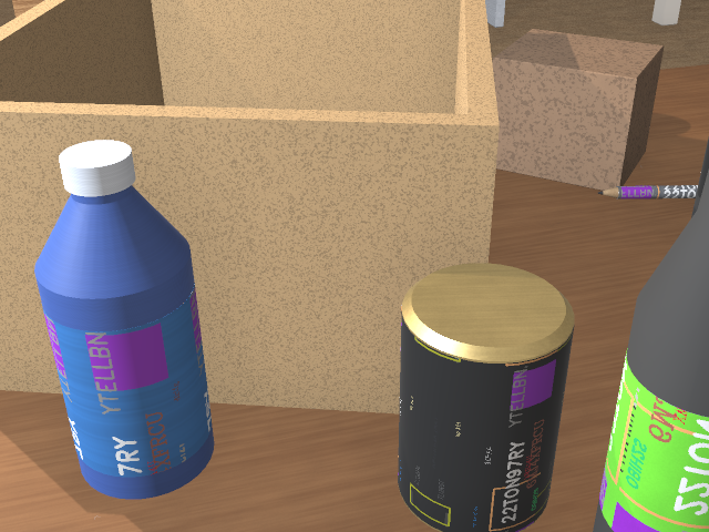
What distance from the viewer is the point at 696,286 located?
28.7 centimetres

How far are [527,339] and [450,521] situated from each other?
0.101 m

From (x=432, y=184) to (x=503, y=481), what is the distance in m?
0.138

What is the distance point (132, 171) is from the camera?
36.8 cm

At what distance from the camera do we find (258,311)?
449 mm

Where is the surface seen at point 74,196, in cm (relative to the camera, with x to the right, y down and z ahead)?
(-11.9, -2.9, 36.5)

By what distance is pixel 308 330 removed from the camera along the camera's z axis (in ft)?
1.482

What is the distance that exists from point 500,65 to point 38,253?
41.6cm

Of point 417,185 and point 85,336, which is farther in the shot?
point 417,185

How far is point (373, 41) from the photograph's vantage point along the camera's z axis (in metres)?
0.760

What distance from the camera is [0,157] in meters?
0.417

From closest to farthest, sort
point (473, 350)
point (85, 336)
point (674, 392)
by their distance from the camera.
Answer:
point (674, 392)
point (473, 350)
point (85, 336)

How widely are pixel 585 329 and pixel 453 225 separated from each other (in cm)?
17.4

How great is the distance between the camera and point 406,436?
0.391 meters

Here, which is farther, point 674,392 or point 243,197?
point 243,197

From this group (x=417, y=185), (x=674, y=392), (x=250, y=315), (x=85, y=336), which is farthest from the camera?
(x=250, y=315)

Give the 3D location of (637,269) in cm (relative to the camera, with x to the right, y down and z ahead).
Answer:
(19.9, 0.3, 60.3)

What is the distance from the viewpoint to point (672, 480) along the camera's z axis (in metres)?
0.316

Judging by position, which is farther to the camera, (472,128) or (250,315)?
(250,315)

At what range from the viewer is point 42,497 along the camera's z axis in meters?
0.424

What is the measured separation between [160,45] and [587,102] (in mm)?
382

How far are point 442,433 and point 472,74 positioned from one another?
18.9cm

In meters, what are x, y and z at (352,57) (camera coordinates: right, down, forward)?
(-0.001, -0.187, 0.769)
